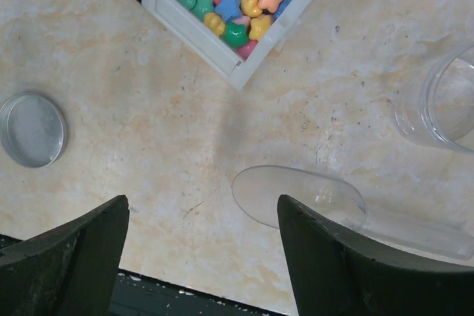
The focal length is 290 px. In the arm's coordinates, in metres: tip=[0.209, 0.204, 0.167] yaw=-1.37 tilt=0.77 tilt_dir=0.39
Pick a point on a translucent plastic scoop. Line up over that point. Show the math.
Translucent plastic scoop: pixel (263, 182)
Going straight down, the gripper lands at: (231, 162)
Error right in the image ~ 0.033 m
Error up in the image ~ -0.020 m
Image right, in the arm's axes = (cos(yaw), sin(yaw)) = (cos(-1.37), sin(-1.37)) = (0.199, -0.980)
Image up, in the arm's axes = (-sin(yaw), cos(yaw)) = (0.980, 0.199)
Move = error right * image right + error up * image up = 0.033 * (0.199, -0.980) + (-0.020) * (0.980, 0.199) = (-0.013, -0.036) m
New position = tip + move = (0.209, 0.204) + (-0.013, -0.036) = (0.196, 0.168) m
Distance to move = sqrt((-0.013)**2 + (-0.036)**2) = 0.038 m
Already lined up (within 0.02 m)? 0.038 >= 0.02, so no
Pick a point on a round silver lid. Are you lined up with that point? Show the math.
Round silver lid: pixel (30, 120)
Going straight down, the gripper lands at: (231, 162)
Error right in the image ~ -0.236 m
Error up in the image ~ 0.046 m
Image right, in the arm's axes = (cos(yaw), sin(yaw)) = (cos(-1.37), sin(-1.37)) = (0.199, -0.980)
Image up, in the arm's axes = (-sin(yaw), cos(yaw)) = (0.980, 0.199)
Move = error right * image right + error up * image up = -0.236 * (0.199, -0.980) + 0.046 * (0.980, 0.199) = (-0.002, 0.240) m
New position = tip + move = (0.209, 0.204) + (-0.002, 0.240) = (0.207, 0.444) m
Distance to move = sqrt((-0.002)**2 + 0.240**2) = 0.240 m
Lined up (within 0.02 m)? 0.240 >= 0.02, so no
